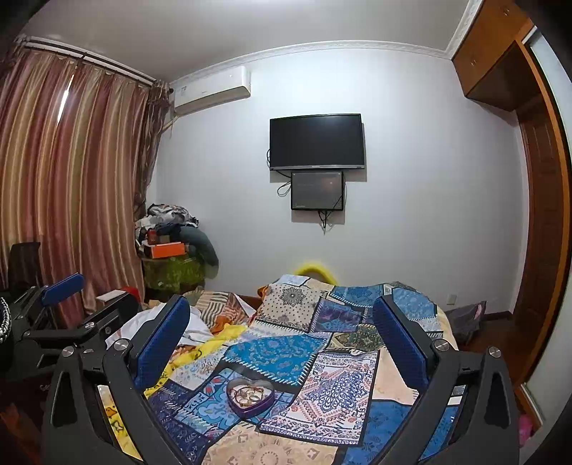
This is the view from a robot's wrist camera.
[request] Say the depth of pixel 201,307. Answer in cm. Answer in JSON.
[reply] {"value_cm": 122.4}
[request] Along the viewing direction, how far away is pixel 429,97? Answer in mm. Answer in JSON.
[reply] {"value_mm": 1262}
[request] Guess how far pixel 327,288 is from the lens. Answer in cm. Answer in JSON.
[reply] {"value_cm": 101.9}
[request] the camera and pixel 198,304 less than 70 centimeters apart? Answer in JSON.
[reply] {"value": false}
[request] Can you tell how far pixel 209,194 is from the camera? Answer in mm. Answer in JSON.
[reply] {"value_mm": 1958}
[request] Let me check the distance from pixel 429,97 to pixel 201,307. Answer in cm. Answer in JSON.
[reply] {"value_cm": 236.7}
